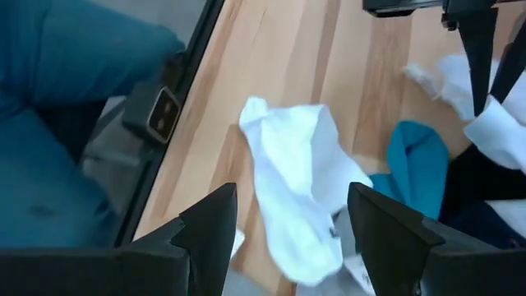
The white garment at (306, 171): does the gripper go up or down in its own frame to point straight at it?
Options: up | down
down
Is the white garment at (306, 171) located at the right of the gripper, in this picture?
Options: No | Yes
Yes
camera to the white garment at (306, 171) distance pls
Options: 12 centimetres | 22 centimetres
22 centimetres
